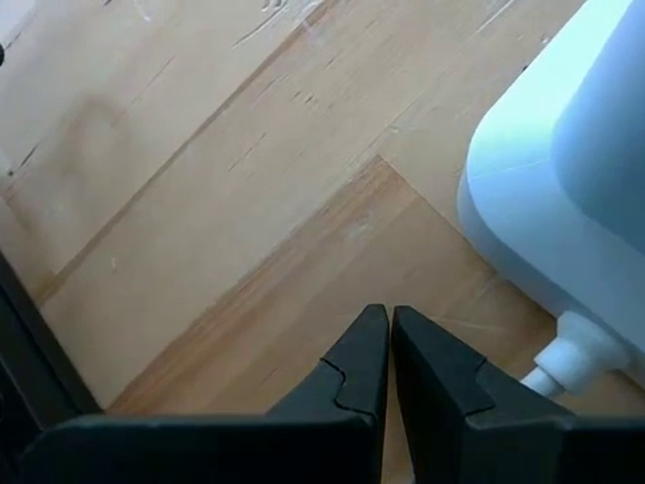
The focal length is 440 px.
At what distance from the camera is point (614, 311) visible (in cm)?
9.7

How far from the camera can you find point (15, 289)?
15.2cm

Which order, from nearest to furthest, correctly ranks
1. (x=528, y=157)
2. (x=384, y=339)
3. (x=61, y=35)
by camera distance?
(x=384, y=339)
(x=528, y=157)
(x=61, y=35)

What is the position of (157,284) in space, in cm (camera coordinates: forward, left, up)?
(14.1, 5.2, -1.3)

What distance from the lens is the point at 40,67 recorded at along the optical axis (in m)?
0.169

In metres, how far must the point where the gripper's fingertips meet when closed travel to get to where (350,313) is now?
0.017

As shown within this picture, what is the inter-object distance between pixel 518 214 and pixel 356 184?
0.149 ft

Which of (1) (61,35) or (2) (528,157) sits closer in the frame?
(2) (528,157)

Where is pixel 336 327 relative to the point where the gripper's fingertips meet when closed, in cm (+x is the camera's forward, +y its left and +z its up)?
(1.5, 1.3, -0.4)

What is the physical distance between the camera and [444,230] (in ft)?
0.387

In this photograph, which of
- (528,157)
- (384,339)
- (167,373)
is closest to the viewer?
(384,339)

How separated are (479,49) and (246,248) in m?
0.089

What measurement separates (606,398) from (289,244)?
0.305 feet

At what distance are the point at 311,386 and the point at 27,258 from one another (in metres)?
0.138

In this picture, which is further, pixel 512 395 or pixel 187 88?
pixel 187 88

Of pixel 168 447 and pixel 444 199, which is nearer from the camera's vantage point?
pixel 168 447

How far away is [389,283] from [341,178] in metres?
0.034

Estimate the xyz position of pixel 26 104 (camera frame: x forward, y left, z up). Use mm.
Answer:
(169, 110, 51)

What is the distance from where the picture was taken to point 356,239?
12.5cm

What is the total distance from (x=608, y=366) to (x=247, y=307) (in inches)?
3.76

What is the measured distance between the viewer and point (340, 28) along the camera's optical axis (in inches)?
5.32

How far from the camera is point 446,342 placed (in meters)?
0.081

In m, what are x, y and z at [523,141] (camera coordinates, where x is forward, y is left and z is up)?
(0.106, -0.050, 0.025)

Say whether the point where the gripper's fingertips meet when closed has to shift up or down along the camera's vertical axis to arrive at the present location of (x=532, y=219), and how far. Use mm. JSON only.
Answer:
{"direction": "up", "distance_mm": 26}

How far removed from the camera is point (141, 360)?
139 mm

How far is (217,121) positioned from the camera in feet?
0.471

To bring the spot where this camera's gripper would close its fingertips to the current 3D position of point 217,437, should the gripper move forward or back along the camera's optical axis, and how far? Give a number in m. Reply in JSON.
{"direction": "back", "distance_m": 0.073}
